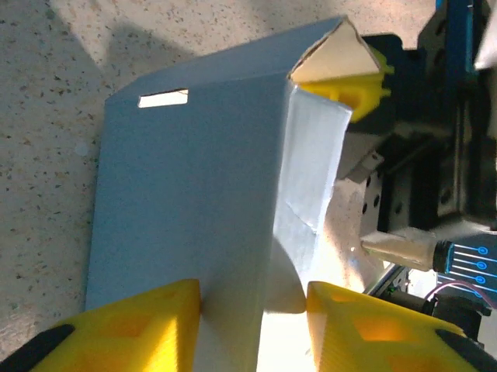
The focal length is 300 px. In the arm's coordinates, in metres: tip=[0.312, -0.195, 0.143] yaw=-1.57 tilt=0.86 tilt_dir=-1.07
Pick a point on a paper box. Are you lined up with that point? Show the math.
Paper box: pixel (200, 133)
Going straight down, the gripper lands at: (252, 296)
Error right in the image ~ 0.000 m
Error up in the image ~ 0.051 m
Image right, in the arm's axes = (cos(yaw), sin(yaw)) = (cos(-1.57), sin(-1.57)) = (0.001, -1.000)
Image up, in the arm's axes = (-sin(yaw), cos(yaw)) = (1.000, 0.001)
Move = error right * image right + error up * image up = 0.000 * (0.001, -1.000) + 0.051 * (1.000, 0.001) = (0.051, 0.000) m
Target = tip + move = (0.312, -0.195) + (0.051, 0.000) = (0.363, -0.195) m
Length of the move = sqrt(0.051**2 + 0.000**2) = 0.051 m
Lined up (within 0.02 m)? 0.051 >= 0.02, so no
